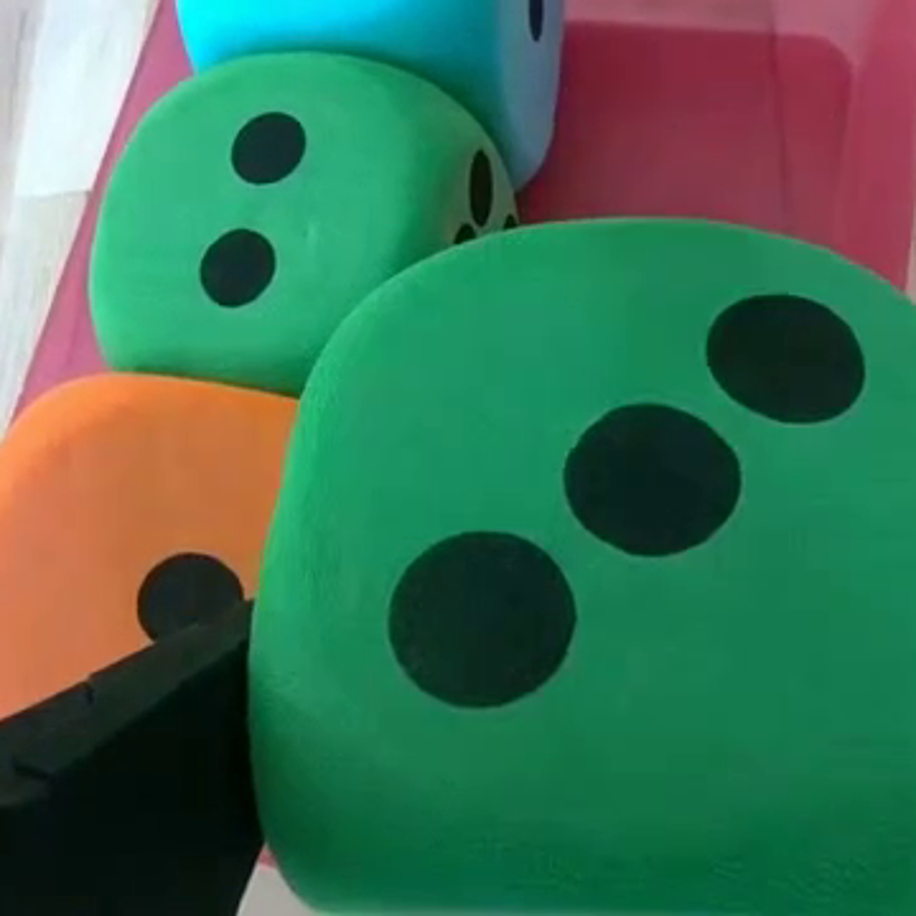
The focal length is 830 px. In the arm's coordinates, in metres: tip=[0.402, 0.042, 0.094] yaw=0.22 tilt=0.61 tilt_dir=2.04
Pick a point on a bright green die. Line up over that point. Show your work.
Bright green die: pixel (647, 558)
Where the gripper would land: (627, 608)
Error right in the image ≈ 0.005 m
Error up in the image ≈ 0.002 m
Image right, in the arm's axes = (cos(yaw), sin(yaw)) = (cos(0.22), sin(0.22)) = (0.976, 0.218)
Image up, in the arm's axes = (-sin(yaw), cos(yaw)) = (-0.218, 0.976)
Move = error right × image right + error up × image up = 0.005 × (0.976, 0.218) + 0.002 × (-0.218, 0.976) = (0.004, 0.003) m
Goal = tip + move = (0.402, 0.042) + (0.004, 0.003) = (0.406, 0.045) m
Length of the move = √(0.004² + 0.003²) = 0.005 m
Lined up to begin with (within 0.02 m)? 0.005 < 0.02, so yes
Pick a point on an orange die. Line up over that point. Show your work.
Orange die: pixel (87, 573)
Where the gripper would land: (627, 608)
Error right in the image ≈ -0.078 m
Error up in the image ≈ 0.006 m
Image right, in the arm's axes = (cos(yaw), sin(yaw)) = (cos(0.22), sin(0.22)) = (0.976, 0.218)
Image up, in the arm's axes = (-sin(yaw), cos(yaw)) = (-0.218, 0.976)
Move = error right × image right + error up × image up = -0.078 × (0.976, 0.218) + 0.006 × (-0.218, 0.976) = (-0.077, -0.011) m
Goal = tip + move = (0.402, 0.042) + (-0.077, -0.011) = (0.325, 0.031) m
Length of the move = √((-0.077)² + (-0.011)²) = 0.078 m
Lined up to begin with (within 0.02 m)? 0.078 ≥ 0.02, so no
